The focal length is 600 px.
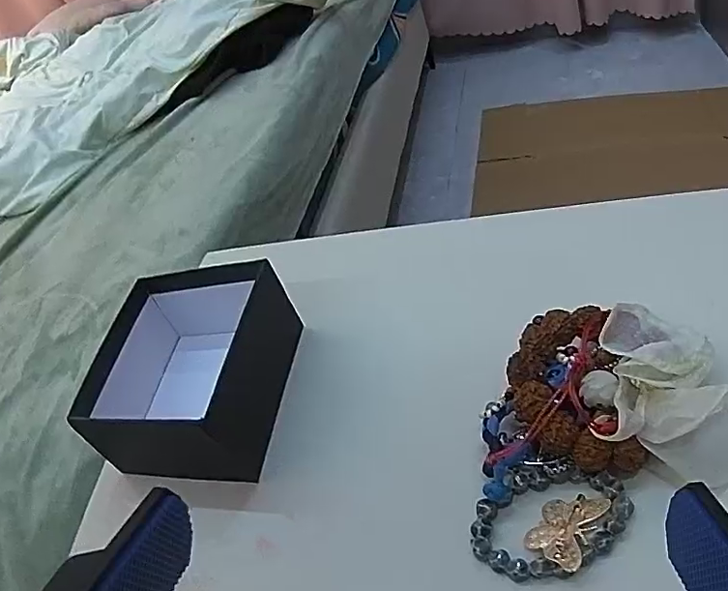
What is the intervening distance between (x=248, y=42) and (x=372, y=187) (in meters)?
0.32

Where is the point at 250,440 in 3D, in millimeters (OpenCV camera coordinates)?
(-63, 78, 315)

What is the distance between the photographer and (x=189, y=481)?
0.33m

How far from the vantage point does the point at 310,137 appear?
76.5 cm

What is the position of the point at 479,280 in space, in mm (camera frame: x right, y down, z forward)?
(72, -9, 369)

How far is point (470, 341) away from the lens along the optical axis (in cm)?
33.7

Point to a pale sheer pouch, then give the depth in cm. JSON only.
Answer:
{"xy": [667, 381], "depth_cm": 23.4}

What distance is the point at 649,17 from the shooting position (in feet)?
4.81

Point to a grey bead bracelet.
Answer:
[503,555]

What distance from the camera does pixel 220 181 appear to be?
0.61 meters

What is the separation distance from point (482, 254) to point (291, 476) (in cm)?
18.7

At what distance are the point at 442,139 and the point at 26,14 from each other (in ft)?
5.60

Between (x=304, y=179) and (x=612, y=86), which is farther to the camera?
(x=612, y=86)

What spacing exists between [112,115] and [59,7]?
4.834 feet

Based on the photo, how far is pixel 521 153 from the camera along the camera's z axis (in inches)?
49.54

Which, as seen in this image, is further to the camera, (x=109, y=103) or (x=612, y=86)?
(x=612, y=86)

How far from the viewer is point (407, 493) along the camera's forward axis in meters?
0.28

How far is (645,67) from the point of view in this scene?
1.38 meters

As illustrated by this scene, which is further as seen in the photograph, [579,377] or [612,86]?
[612,86]
